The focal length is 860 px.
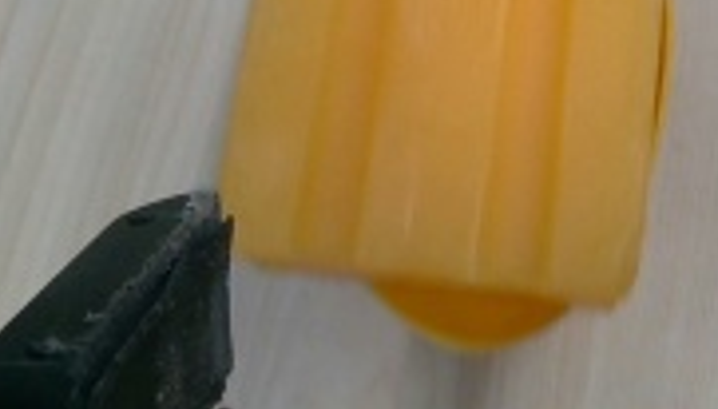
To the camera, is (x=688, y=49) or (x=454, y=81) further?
(x=688, y=49)

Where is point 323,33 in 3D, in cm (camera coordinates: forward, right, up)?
(15.0, -0.6, 3.0)

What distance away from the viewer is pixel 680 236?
8.33 inches

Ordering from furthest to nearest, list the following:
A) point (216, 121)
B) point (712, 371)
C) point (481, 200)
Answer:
point (216, 121) > point (712, 371) > point (481, 200)

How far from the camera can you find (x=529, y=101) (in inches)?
5.48

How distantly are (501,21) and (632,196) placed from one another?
37 mm

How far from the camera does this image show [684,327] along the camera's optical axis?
0.207 metres

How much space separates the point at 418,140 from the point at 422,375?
9.4 cm

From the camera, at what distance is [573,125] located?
13.6 cm

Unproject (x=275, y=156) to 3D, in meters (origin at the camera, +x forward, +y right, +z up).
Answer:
(0.146, -0.013, 0.008)

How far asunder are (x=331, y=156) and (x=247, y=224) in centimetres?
1.8

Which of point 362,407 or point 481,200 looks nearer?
point 481,200

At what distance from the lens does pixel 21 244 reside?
25.2 cm

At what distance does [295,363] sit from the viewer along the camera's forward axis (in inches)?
8.91

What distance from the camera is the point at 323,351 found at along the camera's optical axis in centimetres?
22.5

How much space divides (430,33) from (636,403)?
0.113m

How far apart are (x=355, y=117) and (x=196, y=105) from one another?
11.4 cm

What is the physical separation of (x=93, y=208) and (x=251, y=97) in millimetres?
116

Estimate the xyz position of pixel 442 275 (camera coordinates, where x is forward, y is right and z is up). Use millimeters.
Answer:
(137, 14, -11)

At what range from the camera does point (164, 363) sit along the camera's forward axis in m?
0.082

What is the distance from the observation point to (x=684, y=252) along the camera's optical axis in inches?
8.29

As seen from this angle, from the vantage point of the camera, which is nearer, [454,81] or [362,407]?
[454,81]

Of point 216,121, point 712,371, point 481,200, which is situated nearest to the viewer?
point 481,200
